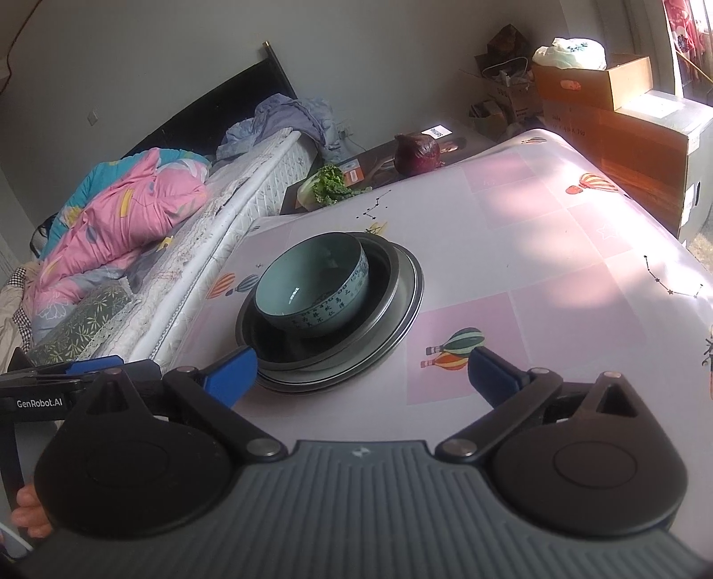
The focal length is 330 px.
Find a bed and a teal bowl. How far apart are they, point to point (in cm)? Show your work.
Bed: at (187, 232), depth: about 71.9 cm
Teal bowl: at (314, 287), depth: about 35.7 cm
Gap in the image plane: about 38.0 cm
Depth gap = 71.9 - 35.7 = 36.2 cm
Distance = sqrt(gap in the image plane^2 + depth gap^2) = sqrt(38.0^2 + 36.2^2) = 52.5 cm
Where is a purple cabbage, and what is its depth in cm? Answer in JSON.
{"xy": [418, 154], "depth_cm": 62.4}
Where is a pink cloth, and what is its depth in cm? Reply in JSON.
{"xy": [557, 250], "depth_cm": 29.6}
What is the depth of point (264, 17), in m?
1.413
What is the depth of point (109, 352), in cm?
40.2
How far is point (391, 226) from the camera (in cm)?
46.4
